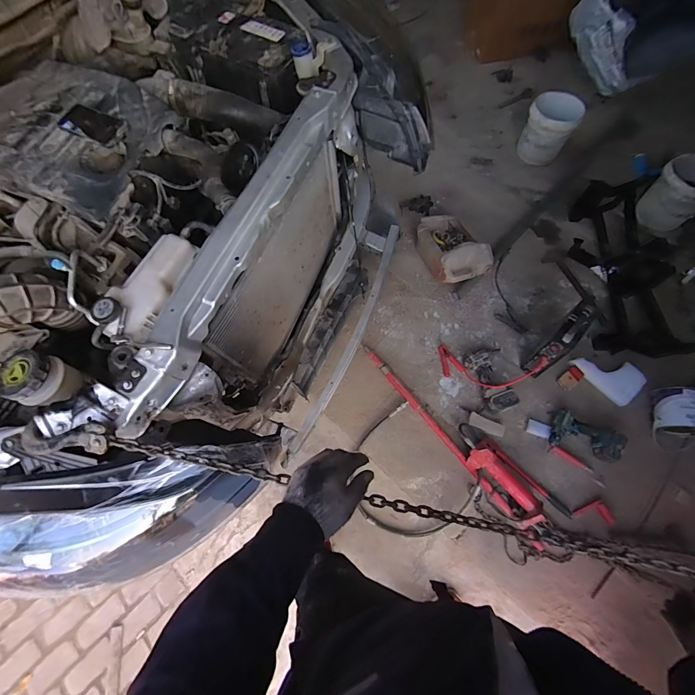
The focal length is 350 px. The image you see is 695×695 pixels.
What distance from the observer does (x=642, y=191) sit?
5.486ft

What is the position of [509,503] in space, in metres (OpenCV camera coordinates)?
(0.574, 0.555, 1.236)

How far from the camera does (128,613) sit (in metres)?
1.36

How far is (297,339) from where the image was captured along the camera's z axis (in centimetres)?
104.8

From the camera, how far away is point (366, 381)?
4.770 feet

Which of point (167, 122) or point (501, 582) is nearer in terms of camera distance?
point (167, 122)

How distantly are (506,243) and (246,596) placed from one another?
1813mm

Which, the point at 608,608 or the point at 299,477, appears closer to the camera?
the point at 299,477

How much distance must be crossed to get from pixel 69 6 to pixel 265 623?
56.37 inches

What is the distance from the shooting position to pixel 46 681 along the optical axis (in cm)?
129.5

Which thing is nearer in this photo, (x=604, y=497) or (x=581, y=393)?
(x=604, y=497)

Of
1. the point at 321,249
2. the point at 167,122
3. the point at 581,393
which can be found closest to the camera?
the point at 167,122

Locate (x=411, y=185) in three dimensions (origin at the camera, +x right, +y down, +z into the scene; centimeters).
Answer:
(33.5, -84.4, 181.2)

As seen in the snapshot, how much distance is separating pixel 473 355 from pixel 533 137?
1406mm

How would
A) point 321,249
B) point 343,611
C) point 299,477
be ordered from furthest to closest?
point 321,249 → point 343,611 → point 299,477

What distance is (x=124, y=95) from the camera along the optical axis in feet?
2.64

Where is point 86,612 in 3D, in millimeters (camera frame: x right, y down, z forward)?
(-1029, 1043, 1369)

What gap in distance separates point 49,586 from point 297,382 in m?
0.70

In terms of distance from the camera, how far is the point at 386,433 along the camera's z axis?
138.4cm

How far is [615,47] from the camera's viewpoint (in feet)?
6.30

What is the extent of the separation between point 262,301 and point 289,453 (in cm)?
49.8

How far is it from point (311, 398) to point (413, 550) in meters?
0.66

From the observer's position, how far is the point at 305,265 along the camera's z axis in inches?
39.40
